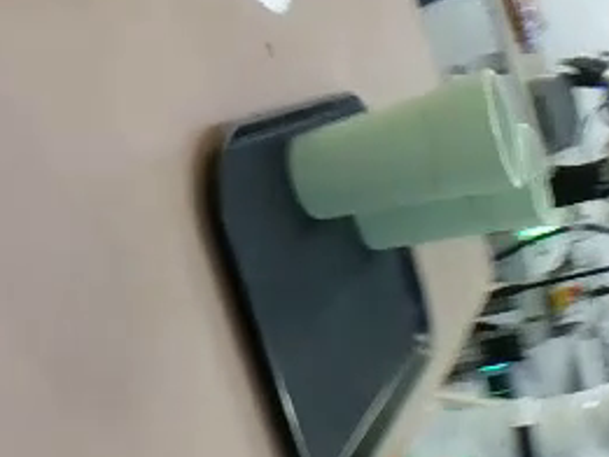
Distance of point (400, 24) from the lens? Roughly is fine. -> 1041 millimetres
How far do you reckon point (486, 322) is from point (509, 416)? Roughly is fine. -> 1634 millimetres
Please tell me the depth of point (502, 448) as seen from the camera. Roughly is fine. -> 1040 millimetres
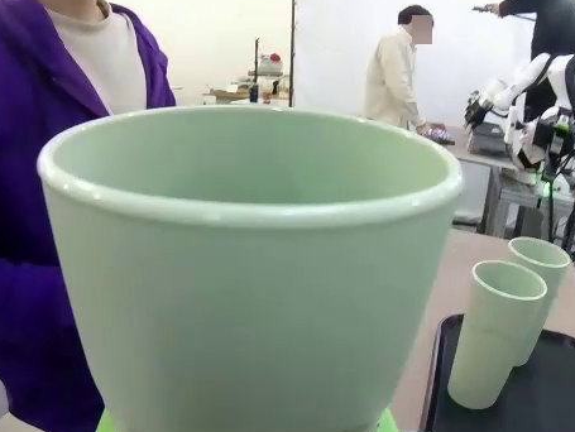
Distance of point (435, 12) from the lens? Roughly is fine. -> 3110 millimetres
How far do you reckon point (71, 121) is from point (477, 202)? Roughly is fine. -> 3161 millimetres
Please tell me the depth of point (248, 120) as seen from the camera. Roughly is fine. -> 115 millimetres
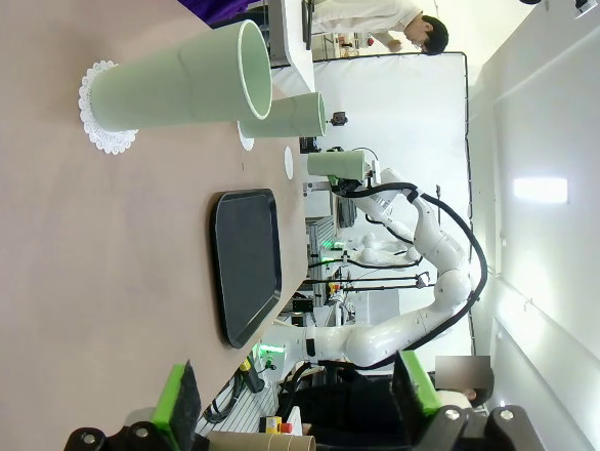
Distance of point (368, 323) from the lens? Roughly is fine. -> 2678 millimetres
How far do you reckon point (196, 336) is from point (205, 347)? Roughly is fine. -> 34 millimetres
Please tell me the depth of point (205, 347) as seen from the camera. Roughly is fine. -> 507 millimetres
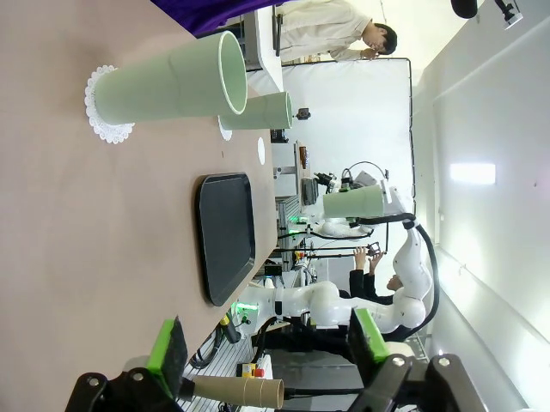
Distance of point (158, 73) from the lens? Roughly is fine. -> 264 millimetres
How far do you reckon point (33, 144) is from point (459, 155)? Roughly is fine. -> 3699 millimetres
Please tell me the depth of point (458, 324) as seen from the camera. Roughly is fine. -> 3006 millimetres
